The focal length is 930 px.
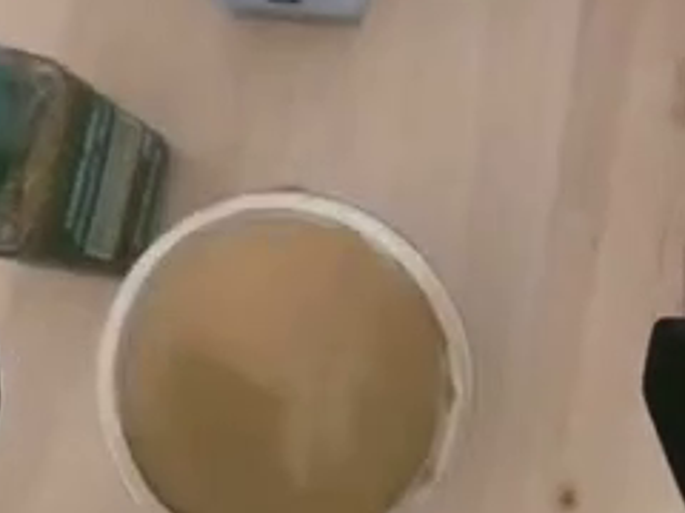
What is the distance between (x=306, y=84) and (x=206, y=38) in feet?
0.11

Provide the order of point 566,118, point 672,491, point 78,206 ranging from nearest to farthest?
point 78,206, point 566,118, point 672,491

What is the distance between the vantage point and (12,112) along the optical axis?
166 mm

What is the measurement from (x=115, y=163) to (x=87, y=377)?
7.3cm

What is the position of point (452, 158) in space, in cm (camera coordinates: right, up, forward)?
(2.9, 2.7, 25.3)

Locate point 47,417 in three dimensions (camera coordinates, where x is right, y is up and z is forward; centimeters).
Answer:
(-8.4, -4.6, 25.9)

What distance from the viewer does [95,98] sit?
0.655 feet

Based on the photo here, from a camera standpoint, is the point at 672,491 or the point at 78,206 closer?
the point at 78,206

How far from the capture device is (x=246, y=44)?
0.26m

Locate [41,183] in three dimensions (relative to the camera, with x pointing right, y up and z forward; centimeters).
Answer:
(-6.1, 1.5, 18.3)

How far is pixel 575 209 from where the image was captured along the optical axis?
1.289 ft

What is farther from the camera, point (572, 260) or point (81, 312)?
point (572, 260)

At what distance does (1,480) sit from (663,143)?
28.6cm

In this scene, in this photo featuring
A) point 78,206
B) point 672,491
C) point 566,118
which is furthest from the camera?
point 672,491

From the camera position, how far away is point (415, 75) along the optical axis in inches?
10.07

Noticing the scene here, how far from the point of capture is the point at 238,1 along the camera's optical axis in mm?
249

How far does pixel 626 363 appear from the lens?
0.39m

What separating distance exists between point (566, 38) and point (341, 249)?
4.85 inches

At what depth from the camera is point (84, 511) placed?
0.836 feet

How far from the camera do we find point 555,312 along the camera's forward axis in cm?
39.0

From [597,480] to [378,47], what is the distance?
21.3 centimetres

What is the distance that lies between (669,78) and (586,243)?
7.7 centimetres

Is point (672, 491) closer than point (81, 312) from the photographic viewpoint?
No
